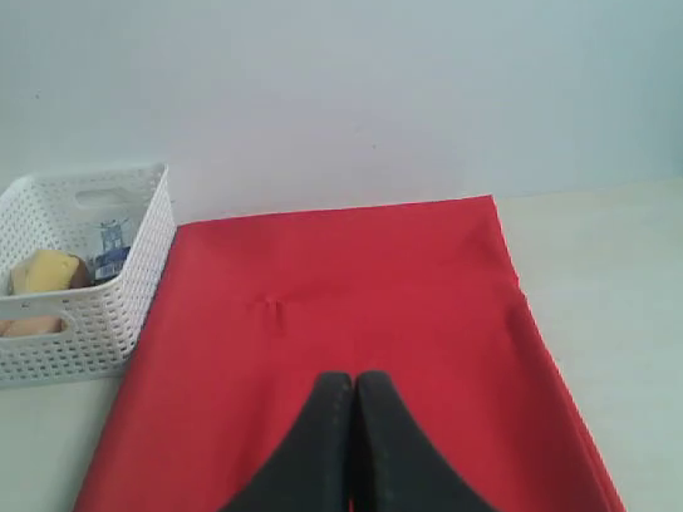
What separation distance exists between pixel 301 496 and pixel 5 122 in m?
0.593

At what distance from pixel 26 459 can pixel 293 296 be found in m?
0.222

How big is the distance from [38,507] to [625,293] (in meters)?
0.456

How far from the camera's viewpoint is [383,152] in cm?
61.3

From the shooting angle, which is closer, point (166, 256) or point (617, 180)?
point (166, 256)

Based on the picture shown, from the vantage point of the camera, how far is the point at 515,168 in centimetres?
63.6

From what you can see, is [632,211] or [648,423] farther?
[632,211]

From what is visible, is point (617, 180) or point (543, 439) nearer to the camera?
point (543, 439)

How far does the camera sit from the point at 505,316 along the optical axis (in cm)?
47.4

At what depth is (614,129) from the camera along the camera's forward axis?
0.619m

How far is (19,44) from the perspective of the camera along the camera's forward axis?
526 mm

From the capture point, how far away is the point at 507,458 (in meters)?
0.374

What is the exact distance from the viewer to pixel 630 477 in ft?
1.215

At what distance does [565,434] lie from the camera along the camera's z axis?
37.5 cm

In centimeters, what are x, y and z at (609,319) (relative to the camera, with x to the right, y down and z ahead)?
(21.0, 5.0, 48.7)

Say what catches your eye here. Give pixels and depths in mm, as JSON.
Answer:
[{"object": "cloth", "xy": [353, 295], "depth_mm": 517}, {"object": "small carton", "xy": [112, 255], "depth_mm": 535}, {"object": "yellow block", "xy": [48, 271], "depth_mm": 513}, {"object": "white basket", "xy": [75, 331], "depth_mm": 450}]

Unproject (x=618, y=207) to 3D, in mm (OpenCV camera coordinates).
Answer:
(279, -49, 625)

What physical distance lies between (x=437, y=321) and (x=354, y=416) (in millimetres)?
389
